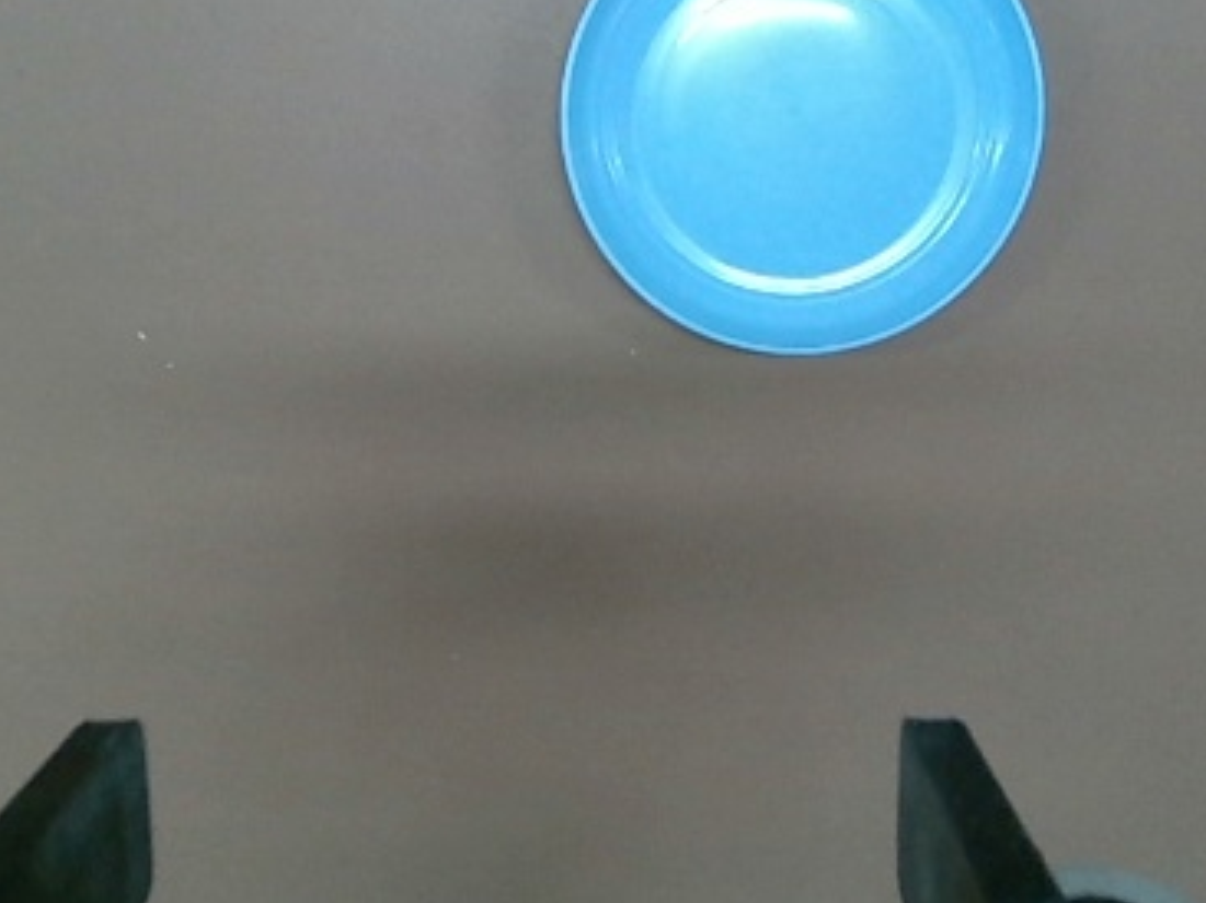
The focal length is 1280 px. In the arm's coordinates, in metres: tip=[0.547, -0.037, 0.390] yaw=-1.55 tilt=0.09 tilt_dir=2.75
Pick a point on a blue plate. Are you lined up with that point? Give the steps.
Blue plate: at (806, 73)
Where the gripper would land: (614, 268)
Gap right in the image ~ 0.081 m
Gap up in the image ~ 0.078 m
Image right, in the arm's axes = (cos(yaw), sin(yaw)) = (cos(-1.55), sin(-1.55)) = (0.021, -1.000)
Image up, in the arm's axes = (-sin(yaw), cos(yaw)) = (1.000, 0.021)
Move = gap right * image right + gap up * image up = 0.081 * (0.021, -1.000) + 0.078 * (1.000, 0.021) = (0.080, -0.079) m
Target = tip + move = (0.547, -0.037) + (0.080, -0.079) = (0.627, -0.116) m
Distance to move = sqrt(0.080**2 + (-0.079)**2) = 0.112 m
Lined up (within 0.02 m)? 0.112 >= 0.02, so no
